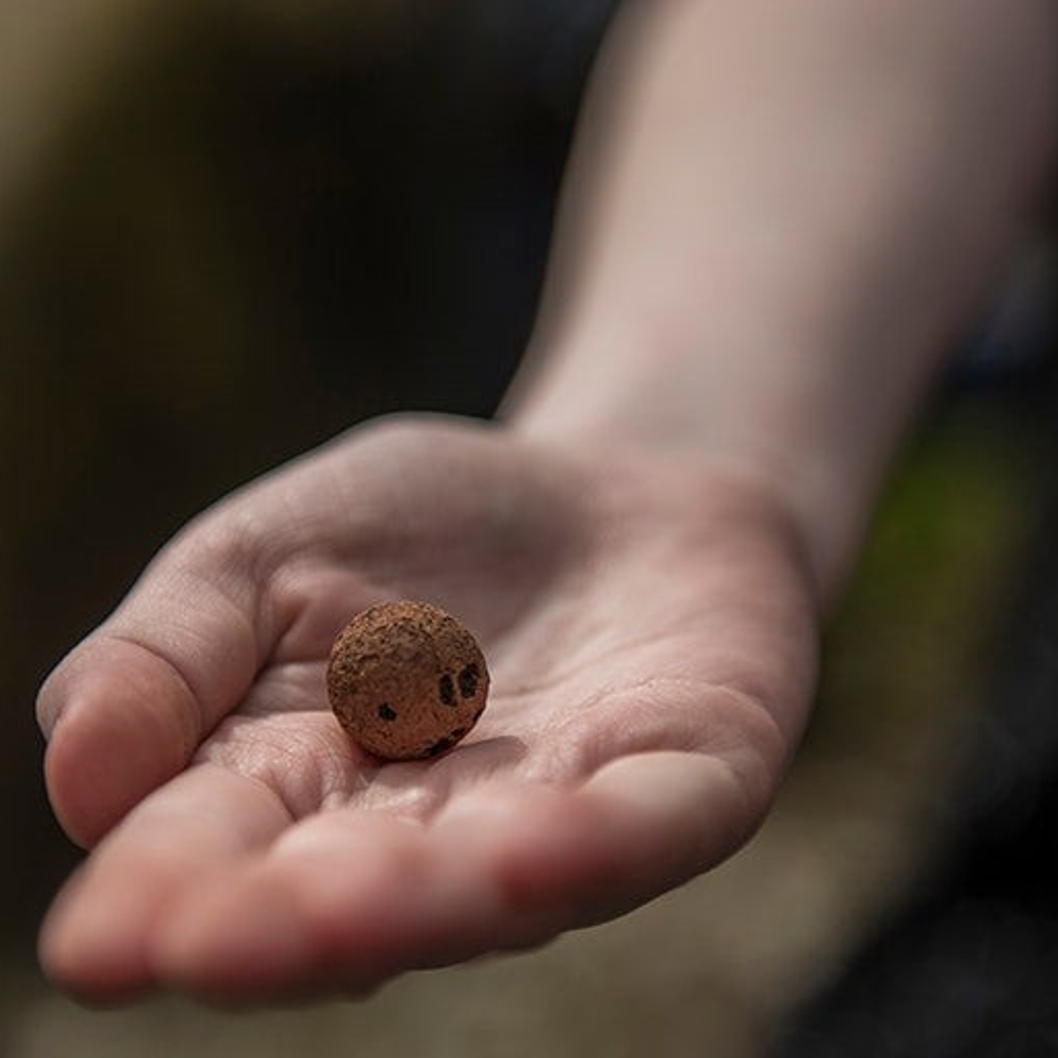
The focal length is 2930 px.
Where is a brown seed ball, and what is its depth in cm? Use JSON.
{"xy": [406, 680], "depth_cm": 35.2}
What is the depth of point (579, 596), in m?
0.392
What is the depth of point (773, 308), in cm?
47.7
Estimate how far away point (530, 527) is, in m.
0.399
